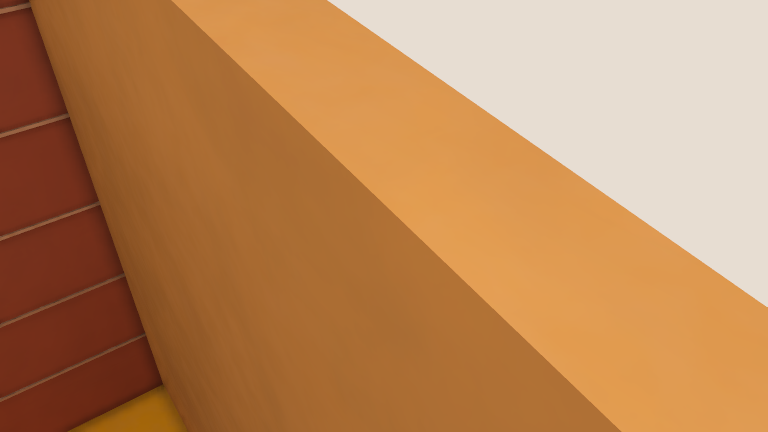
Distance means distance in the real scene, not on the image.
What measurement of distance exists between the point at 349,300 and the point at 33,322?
1560 millimetres

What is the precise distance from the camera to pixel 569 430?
27.9 centimetres

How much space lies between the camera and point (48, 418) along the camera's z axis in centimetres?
193.4

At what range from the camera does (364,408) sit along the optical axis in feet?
1.633

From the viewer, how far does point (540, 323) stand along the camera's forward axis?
11.31 inches

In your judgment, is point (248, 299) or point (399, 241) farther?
point (248, 299)

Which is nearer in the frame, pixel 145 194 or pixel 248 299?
pixel 248 299

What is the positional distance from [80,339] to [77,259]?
278mm

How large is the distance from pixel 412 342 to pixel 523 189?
0.344 feet

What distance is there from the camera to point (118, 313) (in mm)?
1864

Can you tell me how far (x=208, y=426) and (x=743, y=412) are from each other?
1.371m

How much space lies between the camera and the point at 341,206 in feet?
1.284

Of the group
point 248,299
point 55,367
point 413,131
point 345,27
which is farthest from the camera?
point 55,367

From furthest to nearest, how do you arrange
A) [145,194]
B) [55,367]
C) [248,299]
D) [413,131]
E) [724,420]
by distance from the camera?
1. [55,367]
2. [145,194]
3. [248,299]
4. [413,131]
5. [724,420]

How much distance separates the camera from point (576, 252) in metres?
0.319

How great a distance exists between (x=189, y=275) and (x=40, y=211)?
820 mm

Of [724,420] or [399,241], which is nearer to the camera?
[724,420]

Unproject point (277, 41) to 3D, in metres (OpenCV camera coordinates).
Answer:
(-0.074, -0.121, 0.472)

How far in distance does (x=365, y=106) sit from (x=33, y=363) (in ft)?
5.636

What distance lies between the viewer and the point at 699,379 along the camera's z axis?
0.877 feet

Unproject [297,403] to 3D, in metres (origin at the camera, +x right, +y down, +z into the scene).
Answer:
(-0.086, 0.186, 0.673)

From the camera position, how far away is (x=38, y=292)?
5.500ft

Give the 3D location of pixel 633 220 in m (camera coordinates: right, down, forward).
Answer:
(0.124, 0.002, 0.337)
